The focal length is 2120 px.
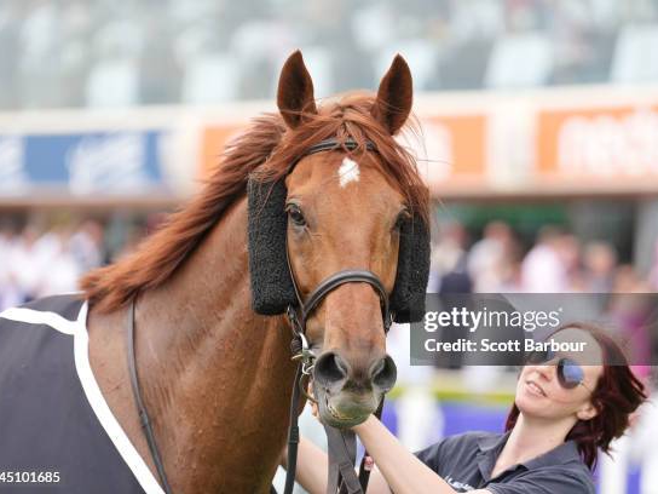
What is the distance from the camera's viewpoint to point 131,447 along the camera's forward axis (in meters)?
5.41

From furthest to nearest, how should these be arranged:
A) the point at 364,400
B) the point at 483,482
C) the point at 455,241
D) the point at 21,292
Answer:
the point at 21,292, the point at 455,241, the point at 483,482, the point at 364,400

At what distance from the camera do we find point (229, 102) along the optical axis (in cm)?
2828

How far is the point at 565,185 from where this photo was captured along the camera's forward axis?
22015mm

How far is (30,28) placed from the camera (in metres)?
33.9

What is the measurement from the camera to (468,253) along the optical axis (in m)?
23.4

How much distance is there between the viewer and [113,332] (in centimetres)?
588

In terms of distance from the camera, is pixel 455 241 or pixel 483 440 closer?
pixel 483 440

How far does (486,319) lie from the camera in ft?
19.4

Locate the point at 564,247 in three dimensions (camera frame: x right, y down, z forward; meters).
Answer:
(2.30, 0.01, 20.72)

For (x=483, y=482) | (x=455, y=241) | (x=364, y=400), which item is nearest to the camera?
(x=364, y=400)

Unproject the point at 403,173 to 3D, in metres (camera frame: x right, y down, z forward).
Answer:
(0.19, -0.18, 5.34)

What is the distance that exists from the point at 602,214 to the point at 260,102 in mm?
6354

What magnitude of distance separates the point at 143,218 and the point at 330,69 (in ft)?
11.4

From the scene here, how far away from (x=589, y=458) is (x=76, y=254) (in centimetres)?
2065

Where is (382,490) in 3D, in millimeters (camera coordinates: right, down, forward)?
(156, 704, 6136)

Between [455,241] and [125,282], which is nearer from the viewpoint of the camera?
[125,282]

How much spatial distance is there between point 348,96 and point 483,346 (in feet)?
2.72

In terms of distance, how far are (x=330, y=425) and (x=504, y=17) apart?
68.0 feet

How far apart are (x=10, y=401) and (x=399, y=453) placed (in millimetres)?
1027

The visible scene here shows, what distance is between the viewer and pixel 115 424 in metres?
5.45

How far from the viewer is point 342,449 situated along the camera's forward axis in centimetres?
544

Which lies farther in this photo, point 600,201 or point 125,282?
point 600,201
